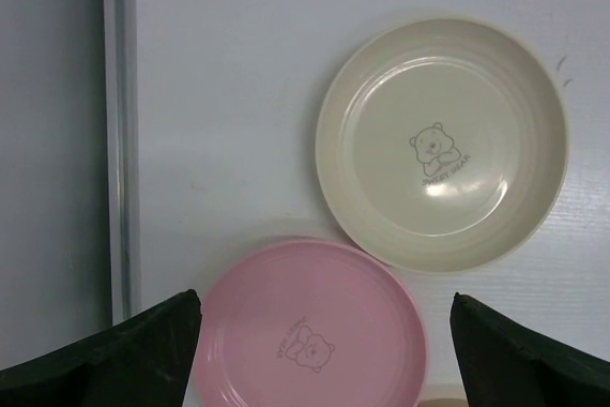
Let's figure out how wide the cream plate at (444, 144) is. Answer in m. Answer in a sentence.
To fit around the cream plate at (444, 144), the fingers should spread 0.206 m.

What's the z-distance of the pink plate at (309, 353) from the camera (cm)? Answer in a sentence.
Seen from the camera, the pink plate at (309, 353) lies at a depth of 36.7 cm.

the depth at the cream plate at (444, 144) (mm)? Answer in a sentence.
From the lens, the cream plate at (444, 144) is about 346 mm away.

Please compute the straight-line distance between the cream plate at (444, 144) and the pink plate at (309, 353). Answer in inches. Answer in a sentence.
A straight line from the cream plate at (444, 144) to the pink plate at (309, 353) would be 8.4 in long.

